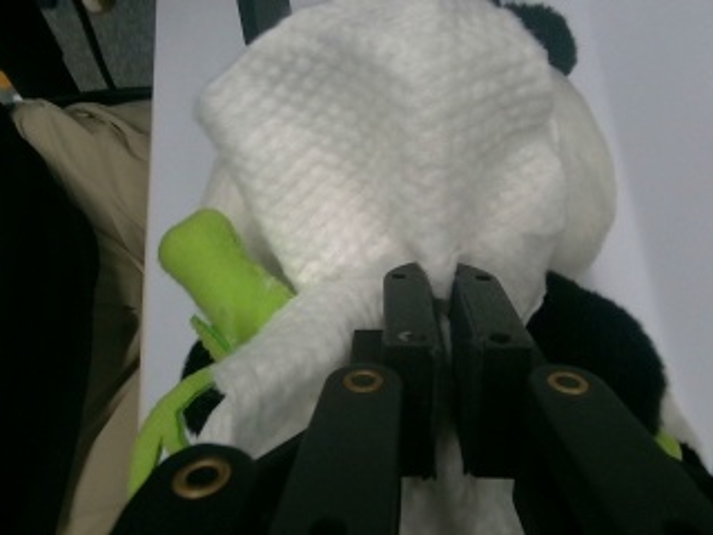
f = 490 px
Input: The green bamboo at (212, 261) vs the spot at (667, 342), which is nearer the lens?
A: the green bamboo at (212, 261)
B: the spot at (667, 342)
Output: A
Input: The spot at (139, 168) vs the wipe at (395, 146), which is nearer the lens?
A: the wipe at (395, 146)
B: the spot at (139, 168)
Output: A
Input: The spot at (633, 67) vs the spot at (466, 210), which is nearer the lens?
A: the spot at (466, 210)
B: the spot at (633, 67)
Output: A
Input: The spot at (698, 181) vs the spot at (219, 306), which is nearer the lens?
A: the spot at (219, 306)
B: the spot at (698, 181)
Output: A
